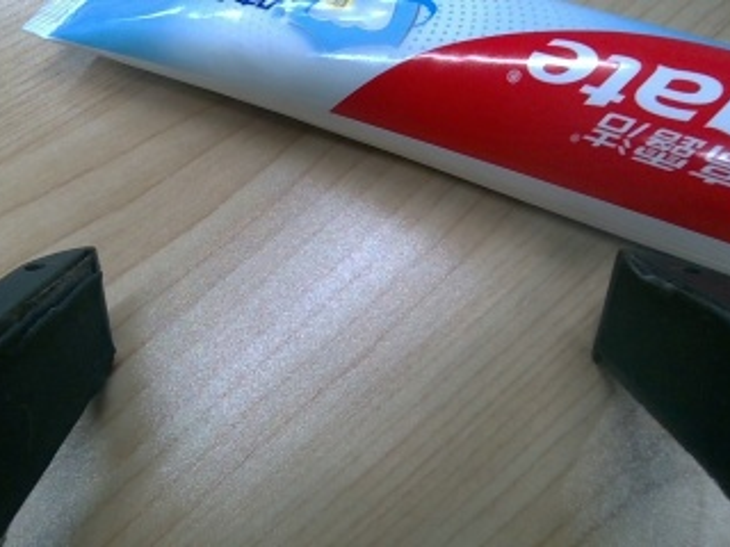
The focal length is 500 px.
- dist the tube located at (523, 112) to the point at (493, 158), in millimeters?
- Somewhere around 9 millimeters.
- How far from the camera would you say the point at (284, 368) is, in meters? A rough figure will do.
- Somewhere near 0.10 meters.
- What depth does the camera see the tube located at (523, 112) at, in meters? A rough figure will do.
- About 0.09 meters.
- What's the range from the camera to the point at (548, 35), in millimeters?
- Maybe 92 millimeters.
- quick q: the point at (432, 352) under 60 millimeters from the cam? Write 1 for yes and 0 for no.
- 0
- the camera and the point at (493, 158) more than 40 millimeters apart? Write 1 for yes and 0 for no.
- 1
